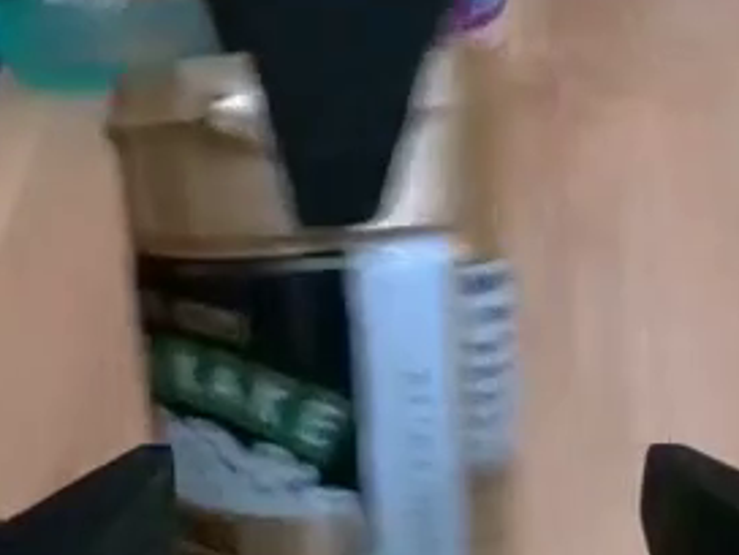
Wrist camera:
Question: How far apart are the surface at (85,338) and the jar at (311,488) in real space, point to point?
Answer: ~30.8 cm

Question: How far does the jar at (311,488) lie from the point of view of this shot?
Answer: ~11.7 cm

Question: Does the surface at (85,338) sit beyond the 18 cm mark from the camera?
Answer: yes

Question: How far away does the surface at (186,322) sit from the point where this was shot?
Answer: ~11.5 cm

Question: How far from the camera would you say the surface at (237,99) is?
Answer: ~10.8 cm

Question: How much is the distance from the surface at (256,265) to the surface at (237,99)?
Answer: ~2.0 cm

